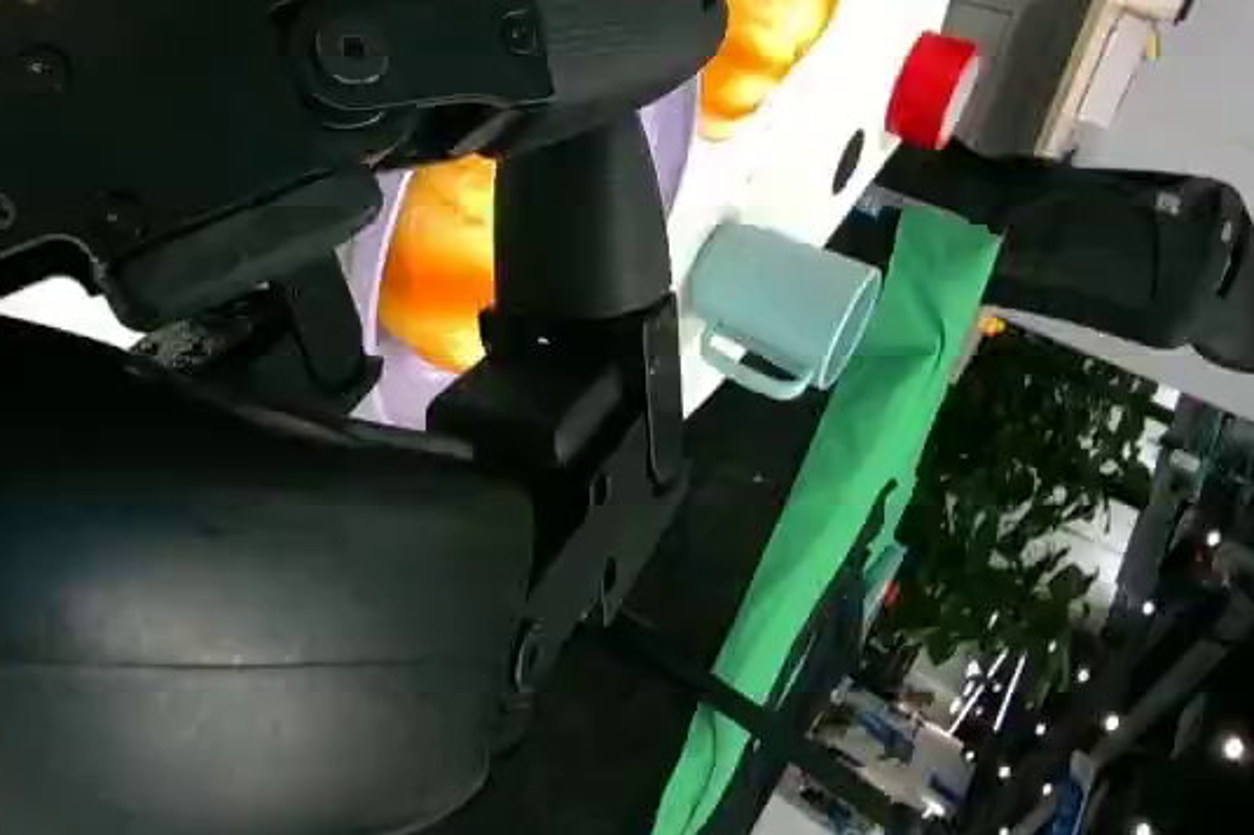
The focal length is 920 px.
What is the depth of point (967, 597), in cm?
426.9
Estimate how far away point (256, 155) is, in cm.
7.3
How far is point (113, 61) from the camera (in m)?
0.068
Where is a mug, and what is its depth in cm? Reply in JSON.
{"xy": [782, 307], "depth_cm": 52.4}
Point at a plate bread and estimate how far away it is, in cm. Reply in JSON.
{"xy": [436, 246], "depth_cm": 27.7}
